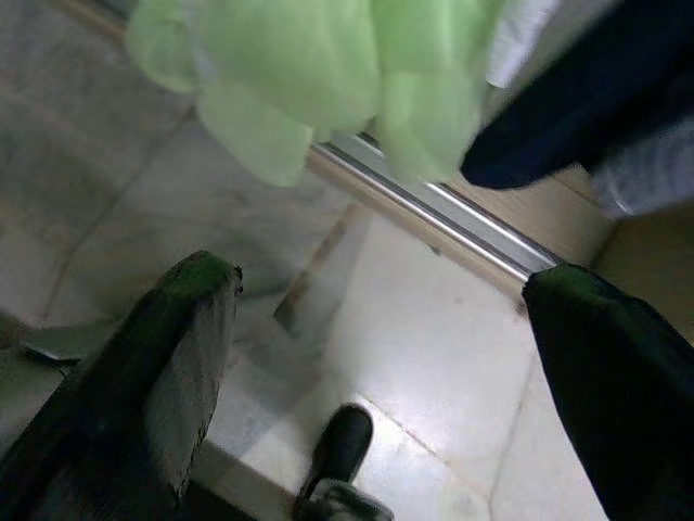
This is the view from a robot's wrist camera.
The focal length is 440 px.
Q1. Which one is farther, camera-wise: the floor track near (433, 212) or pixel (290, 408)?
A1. pixel (290, 408)

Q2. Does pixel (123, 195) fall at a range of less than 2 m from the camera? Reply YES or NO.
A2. YES.

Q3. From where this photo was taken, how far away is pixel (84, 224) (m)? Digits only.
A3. 0.665

